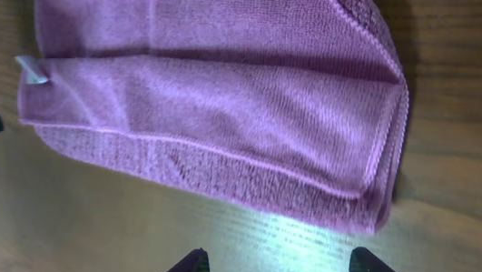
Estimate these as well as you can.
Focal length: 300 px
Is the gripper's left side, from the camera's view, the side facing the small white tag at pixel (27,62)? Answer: Yes
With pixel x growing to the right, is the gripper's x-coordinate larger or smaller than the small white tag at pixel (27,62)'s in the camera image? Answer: Larger
